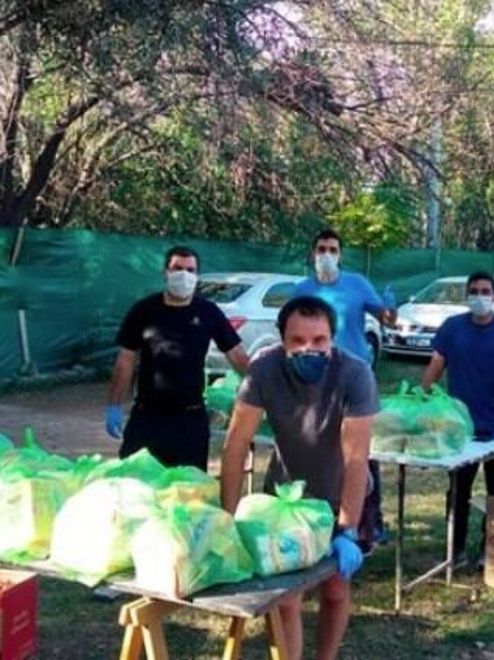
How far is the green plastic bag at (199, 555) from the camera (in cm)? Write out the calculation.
Edges: (131, 554), (250, 554)
True span ≈ 35.4 cm
Span in pixels = 250 − 131 = 119 px
Focal length ≈ 1010 px
Depth = focal length × true span ÷ span in pixels = 1010 × 35.4 ÷ 119 = 300.5 cm
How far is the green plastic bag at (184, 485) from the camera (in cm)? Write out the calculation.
Edges: (155, 485), (219, 488)
True span ≈ 22.0 cm
Span in pixels = √((219 − 155)² + (488 − 485)²) = 64 px
Depth = focal length × true span ÷ span in pixels = 1010 × 22.0 ÷ 64 = 347.2 cm
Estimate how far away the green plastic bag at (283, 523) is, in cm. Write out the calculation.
Edges: (242, 542), (333, 513)
True span ≈ 30.0 cm
Span in pixels = √((333 − 242)² + (542 − 513)²) = 96 px
Depth = focal length × true span ÷ span in pixels = 1010 × 30.0 ÷ 96 = 315.6 cm
